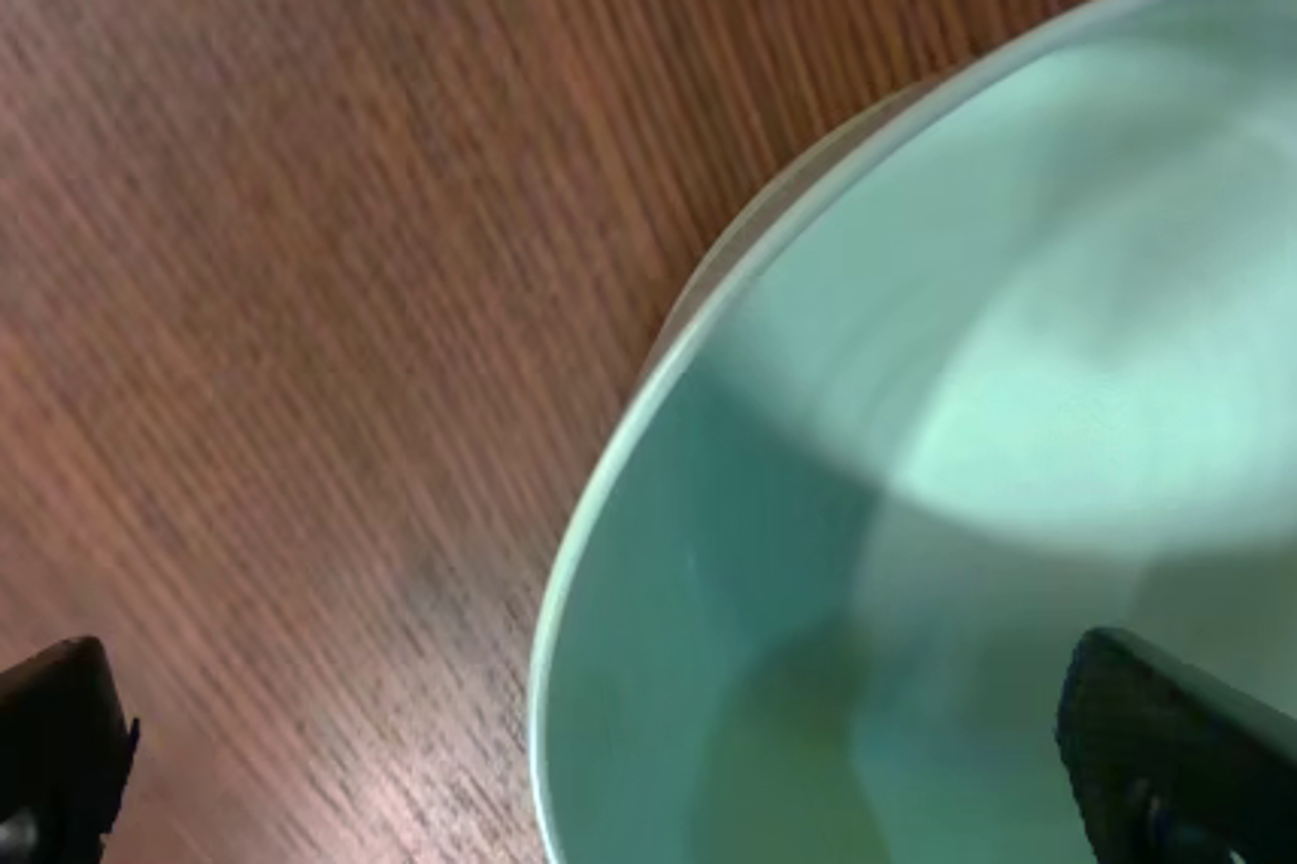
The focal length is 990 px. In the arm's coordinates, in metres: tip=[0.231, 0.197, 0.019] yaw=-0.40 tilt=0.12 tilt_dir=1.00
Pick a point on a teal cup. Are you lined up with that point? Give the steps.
Teal cup: at (1107, 365)
Where the gripper would land: (594, 687)
Gap right in the image ≈ 0.063 m
Gap up in the image ≈ 0.021 m
Image right, in the arm's axes = (cos(yaw), sin(yaw)) = (cos(-0.40), sin(-0.40)) = (0.921, -0.389)
Image up, in the arm's axes = (-sin(yaw), cos(yaw)) = (0.389, 0.921)
Move = gap right × image right + gap up × image up = 0.063 × (0.921, -0.389) + 0.021 × (0.389, 0.921) = (0.066, -0.005) m
Goal = tip + move = (0.231, 0.197) + (0.066, -0.005) = (0.297, 0.192) m
Length of the move = √(0.066² + (-0.005)²) = 0.066 m
Lined up (within 0.02 m)? 0.066 ≥ 0.02, so no
